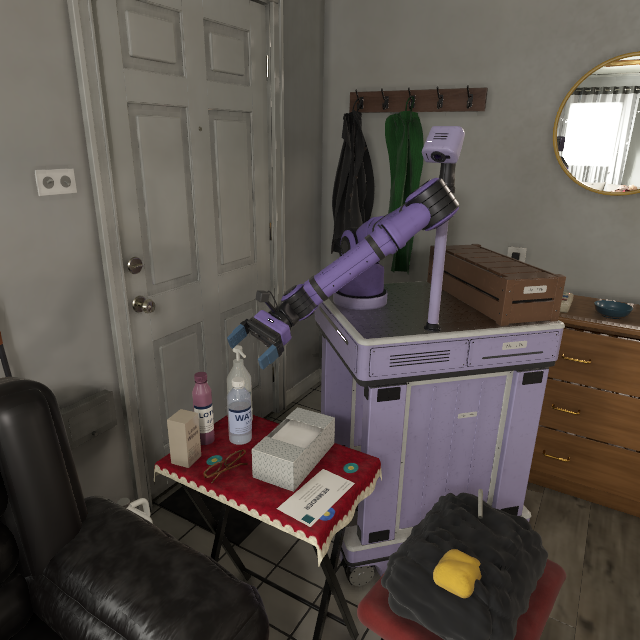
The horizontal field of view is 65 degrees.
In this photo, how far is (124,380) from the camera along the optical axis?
186.0 cm

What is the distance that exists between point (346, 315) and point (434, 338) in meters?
0.30

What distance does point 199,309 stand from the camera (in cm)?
220.0

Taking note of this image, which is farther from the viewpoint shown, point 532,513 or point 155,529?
point 532,513

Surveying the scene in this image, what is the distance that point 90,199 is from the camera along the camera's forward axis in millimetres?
1635

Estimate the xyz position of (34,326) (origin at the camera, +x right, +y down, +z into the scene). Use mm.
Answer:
(-883, 20, 1551)

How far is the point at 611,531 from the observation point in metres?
2.05

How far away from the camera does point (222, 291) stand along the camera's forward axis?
90.96 inches

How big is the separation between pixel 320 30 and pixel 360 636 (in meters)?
2.68

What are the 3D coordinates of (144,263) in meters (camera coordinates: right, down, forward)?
(-0.668, -0.215, 1.908)

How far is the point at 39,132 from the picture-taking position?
1.46 metres

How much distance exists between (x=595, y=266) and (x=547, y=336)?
91.6 cm

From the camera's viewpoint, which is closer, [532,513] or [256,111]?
[532,513]

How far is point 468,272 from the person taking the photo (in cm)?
172.5

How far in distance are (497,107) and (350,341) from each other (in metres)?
1.48

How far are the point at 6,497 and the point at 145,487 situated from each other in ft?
3.55

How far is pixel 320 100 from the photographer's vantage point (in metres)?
2.69

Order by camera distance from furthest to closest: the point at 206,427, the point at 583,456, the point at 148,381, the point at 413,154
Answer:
the point at 413,154 → the point at 583,456 → the point at 148,381 → the point at 206,427

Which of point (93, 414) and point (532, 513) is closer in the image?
point (93, 414)

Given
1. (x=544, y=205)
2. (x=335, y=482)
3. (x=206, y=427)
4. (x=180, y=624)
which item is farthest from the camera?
(x=544, y=205)

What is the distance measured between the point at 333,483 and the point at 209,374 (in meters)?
1.22

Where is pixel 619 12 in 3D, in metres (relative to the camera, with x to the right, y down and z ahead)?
(1.179, -1.210, 1.974)

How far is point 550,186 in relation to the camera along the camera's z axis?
2.27 metres
